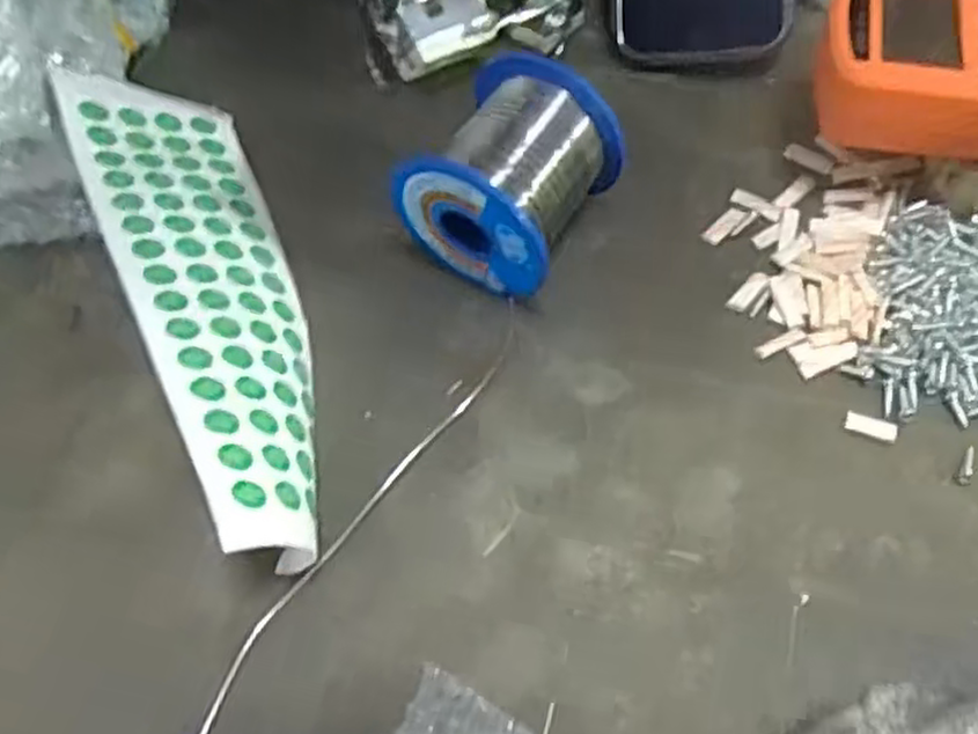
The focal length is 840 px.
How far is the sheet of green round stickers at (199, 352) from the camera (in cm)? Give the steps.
Edges: (103, 75), (296, 575)
Physical span ≈ 18.5 cm
Span in pixels = √((296 − 103)² + (575 − 75)²) = 536 px
Depth = focal length × physical span ÷ span in pixels = 840 × 18.5 ÷ 536 = 29.0 cm
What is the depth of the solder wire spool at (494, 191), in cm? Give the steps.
Edges: (588, 81), (440, 263)
Physical span ≈ 8.7 cm
Span in pixels = √((588 − 440)² + (263 − 81)²) = 235 px
Depth = focal length × physical span ÷ span in pixels = 840 × 8.7 ÷ 235 = 31.1 cm
